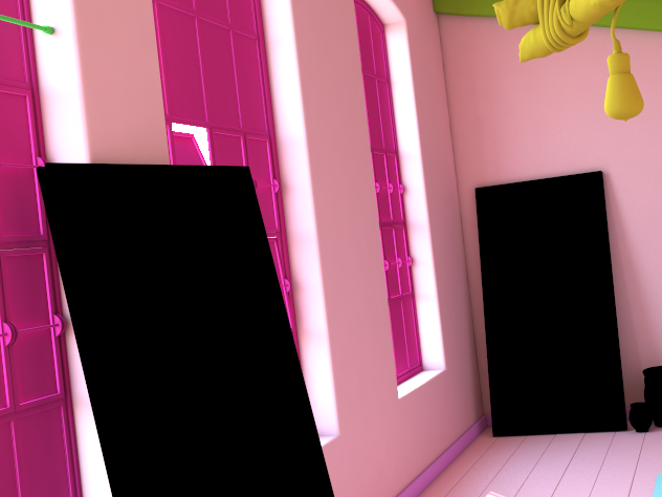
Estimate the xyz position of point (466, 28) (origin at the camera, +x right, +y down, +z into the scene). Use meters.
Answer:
(1.25, -2.02, 8.45)

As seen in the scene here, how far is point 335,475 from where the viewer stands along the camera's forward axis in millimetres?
5315

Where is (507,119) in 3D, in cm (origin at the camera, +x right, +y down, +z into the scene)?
(161, -118, 834)

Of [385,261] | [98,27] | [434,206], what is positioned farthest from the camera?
[434,206]

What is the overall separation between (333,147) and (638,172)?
3.39 metres

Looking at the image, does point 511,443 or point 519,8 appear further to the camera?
point 511,443

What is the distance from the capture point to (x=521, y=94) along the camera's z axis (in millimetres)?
8280

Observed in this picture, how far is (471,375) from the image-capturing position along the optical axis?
8.30 metres

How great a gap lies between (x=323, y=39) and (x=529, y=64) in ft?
10.00

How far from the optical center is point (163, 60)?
4487 mm

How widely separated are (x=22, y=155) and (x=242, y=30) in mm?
2070

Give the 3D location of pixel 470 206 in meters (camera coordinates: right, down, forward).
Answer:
(1.29, -0.39, 8.50)

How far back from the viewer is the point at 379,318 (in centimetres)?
625

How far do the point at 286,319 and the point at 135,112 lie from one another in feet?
3.63

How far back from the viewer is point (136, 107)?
386cm

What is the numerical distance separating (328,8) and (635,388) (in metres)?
4.36

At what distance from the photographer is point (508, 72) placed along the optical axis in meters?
8.31

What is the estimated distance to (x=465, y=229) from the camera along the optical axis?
28.0ft

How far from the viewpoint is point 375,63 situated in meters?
7.40

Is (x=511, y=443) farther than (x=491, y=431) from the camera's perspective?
No

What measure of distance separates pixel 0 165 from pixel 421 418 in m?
4.24

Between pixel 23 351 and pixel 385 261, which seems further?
pixel 385 261

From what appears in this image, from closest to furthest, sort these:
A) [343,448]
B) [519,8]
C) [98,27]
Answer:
[519,8] < [98,27] < [343,448]
